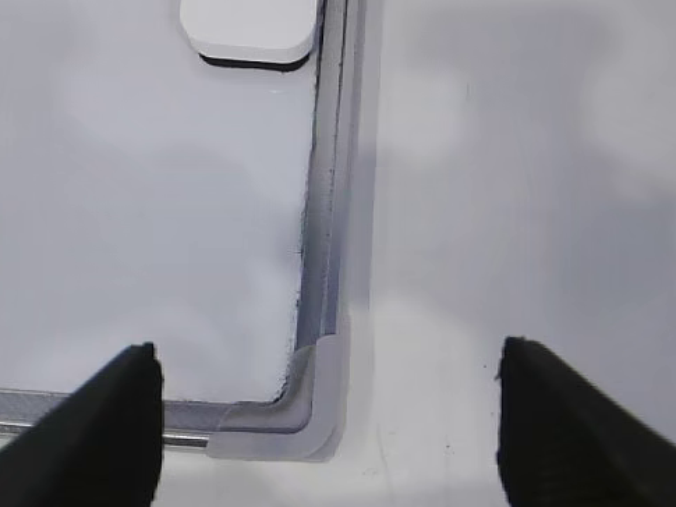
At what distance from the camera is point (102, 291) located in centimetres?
28.5

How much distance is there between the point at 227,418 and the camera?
259mm

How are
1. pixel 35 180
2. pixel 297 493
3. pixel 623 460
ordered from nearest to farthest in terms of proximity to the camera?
1. pixel 623 460
2. pixel 297 493
3. pixel 35 180

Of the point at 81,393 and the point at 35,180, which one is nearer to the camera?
the point at 81,393

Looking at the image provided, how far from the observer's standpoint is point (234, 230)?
0.29 meters

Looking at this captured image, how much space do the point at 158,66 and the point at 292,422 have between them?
7.12 inches

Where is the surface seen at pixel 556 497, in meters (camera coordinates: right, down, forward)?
(0.031, 0.034, 0.097)

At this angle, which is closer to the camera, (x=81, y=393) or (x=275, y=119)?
(x=81, y=393)

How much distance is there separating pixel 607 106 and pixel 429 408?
16.7cm

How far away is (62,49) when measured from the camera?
1.080 ft

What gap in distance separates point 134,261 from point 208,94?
87 mm

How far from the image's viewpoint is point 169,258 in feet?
0.95

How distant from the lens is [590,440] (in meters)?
0.09

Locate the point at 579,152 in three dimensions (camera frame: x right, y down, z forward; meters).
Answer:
(0.111, -0.047, 0.316)

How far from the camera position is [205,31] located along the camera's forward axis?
30.0 centimetres

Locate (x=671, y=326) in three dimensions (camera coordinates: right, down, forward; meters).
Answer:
(0.138, 0.030, 0.287)

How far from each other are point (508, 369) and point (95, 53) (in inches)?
11.15

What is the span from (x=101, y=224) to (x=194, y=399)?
88 millimetres

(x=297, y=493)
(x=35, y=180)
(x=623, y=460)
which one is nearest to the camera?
(x=623, y=460)

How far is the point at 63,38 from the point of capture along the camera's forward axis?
1.088ft

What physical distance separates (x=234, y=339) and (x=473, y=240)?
11.2 cm

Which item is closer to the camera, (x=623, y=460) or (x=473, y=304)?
(x=623, y=460)

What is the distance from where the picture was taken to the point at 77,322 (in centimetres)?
28.0
